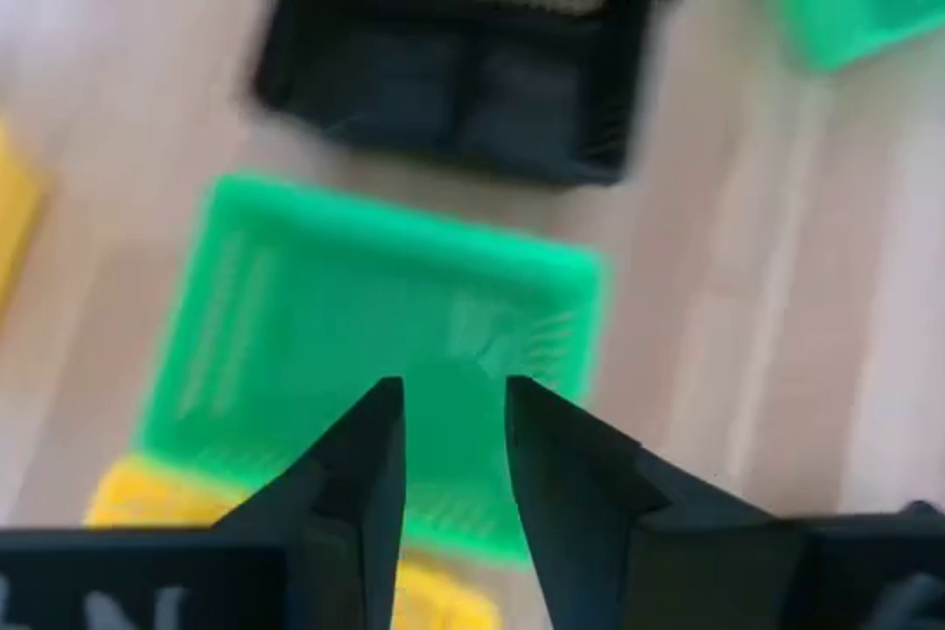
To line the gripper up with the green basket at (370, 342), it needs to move 1.2 in left.
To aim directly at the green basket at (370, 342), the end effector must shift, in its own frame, down.
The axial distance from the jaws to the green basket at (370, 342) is 6.8 in.
